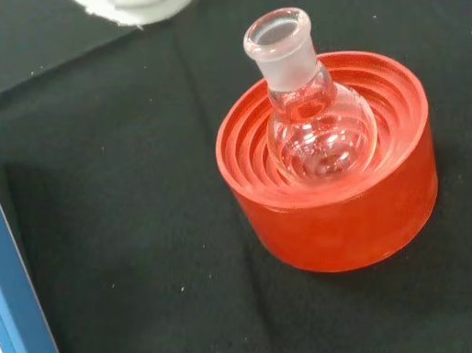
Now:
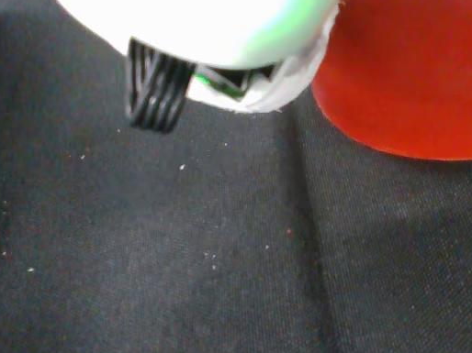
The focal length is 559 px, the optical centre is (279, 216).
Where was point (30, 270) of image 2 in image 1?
out of view
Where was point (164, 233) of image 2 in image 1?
[182, 333]
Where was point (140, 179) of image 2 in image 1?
[157, 299]
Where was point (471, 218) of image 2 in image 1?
[348, 305]
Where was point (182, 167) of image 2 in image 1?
[182, 289]
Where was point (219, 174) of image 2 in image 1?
[207, 291]
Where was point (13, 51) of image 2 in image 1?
[30, 206]
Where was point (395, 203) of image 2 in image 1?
[310, 300]
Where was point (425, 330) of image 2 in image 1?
out of view
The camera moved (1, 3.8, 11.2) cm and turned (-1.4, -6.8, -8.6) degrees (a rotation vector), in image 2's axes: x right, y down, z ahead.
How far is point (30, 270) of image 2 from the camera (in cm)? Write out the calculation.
Match in image 1: out of view, so can't triangulate
Depth ≈ 15.6 cm
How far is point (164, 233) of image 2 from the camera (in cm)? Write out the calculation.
Match in image 1: (182, 333)
Lens distortion: small
With the camera's turn undone = (182, 333) rotated by (1.4, 6.8, 8.6) degrees = (234, 307)
Shift in y = 307 - 233 = 74 px
Pixels from centre = 307 - 216 = 91 px
Depth = (focal length * move down - pixels from centre * move ahead) / shift = (559 * 3.8 - 91 * 11.2) / 74 = (2124.2 - 1019.2) / 74 = 1105 / 74 = 14.9 cm
